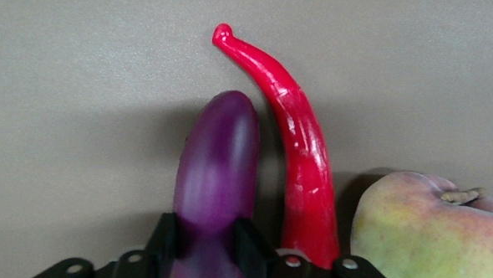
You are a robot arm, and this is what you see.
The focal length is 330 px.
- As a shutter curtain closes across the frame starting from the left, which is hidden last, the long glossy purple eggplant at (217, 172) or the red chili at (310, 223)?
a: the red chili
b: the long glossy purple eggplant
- a
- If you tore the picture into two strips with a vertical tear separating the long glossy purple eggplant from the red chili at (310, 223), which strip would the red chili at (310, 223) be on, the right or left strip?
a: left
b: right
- b
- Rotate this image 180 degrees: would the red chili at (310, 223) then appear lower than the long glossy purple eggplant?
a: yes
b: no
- b
